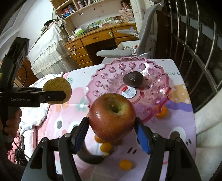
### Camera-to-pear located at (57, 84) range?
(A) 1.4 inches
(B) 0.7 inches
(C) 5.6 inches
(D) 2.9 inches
C

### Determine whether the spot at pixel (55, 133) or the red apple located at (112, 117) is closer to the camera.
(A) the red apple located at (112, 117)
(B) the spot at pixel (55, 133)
A

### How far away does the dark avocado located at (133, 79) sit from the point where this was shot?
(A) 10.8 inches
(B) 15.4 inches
A

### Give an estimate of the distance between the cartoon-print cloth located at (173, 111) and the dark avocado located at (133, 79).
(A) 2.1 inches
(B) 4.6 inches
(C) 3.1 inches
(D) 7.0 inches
D

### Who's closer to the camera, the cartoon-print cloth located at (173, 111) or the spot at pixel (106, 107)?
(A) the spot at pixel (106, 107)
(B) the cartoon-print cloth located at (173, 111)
A

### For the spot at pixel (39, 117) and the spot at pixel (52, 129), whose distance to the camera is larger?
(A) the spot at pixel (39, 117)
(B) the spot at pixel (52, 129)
A

